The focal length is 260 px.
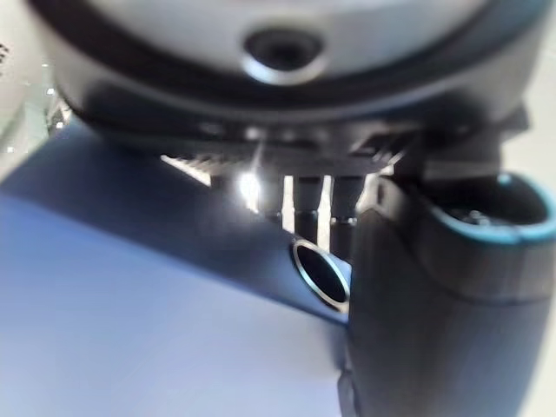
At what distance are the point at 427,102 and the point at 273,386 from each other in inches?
3.45

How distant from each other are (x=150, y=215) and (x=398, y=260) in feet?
0.184

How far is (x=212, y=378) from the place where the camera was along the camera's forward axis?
0.248 ft

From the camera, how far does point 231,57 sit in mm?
42

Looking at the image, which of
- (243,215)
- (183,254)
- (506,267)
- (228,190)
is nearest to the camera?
(506,267)

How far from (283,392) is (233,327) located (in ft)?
0.111

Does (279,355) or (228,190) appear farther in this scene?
(228,190)

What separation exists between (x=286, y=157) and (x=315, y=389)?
3.05 inches

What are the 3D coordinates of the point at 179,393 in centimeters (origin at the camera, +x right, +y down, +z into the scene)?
(-3.1, 4.8, 7.4)

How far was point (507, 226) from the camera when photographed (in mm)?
36

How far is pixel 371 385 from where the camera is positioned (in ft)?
0.216

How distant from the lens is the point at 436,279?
0.143ft

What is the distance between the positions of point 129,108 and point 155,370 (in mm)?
64

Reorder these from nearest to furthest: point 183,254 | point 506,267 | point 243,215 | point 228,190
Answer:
point 506,267, point 183,254, point 243,215, point 228,190

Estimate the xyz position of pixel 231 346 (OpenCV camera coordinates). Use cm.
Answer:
(-1.6, 3.4, 7.3)

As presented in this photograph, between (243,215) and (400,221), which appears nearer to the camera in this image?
(400,221)

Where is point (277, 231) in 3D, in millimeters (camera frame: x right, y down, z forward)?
(-5, 2, 93)

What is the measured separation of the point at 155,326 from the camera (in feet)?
0.210

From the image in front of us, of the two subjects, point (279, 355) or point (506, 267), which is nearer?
point (506, 267)

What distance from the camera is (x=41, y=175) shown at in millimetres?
51

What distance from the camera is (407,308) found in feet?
0.162

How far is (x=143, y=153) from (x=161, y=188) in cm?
1.0

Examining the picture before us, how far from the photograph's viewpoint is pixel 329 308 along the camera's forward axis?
3.05 inches
